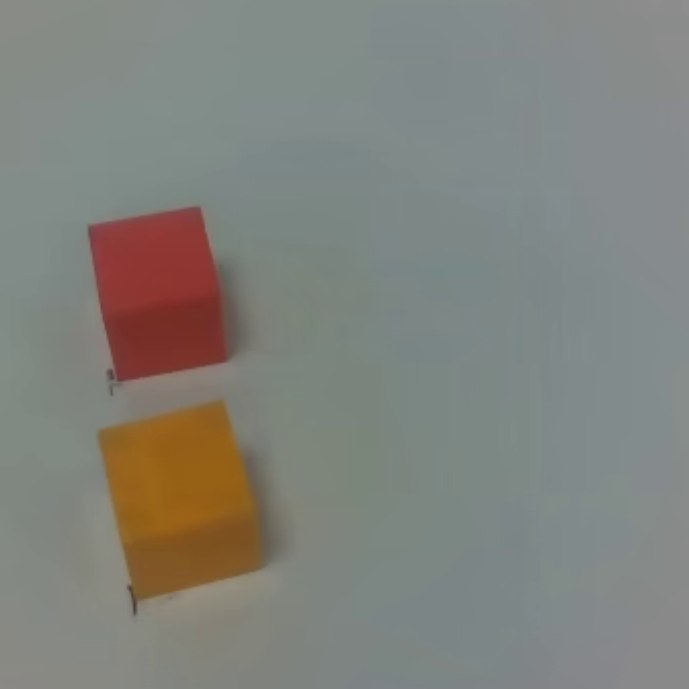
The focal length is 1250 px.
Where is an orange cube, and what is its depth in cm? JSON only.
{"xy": [181, 493], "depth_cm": 37.2}
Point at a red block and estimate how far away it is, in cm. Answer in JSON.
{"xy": [152, 263], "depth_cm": 42.4}
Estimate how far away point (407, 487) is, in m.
0.42
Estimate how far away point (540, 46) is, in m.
0.56
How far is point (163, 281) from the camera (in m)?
0.42
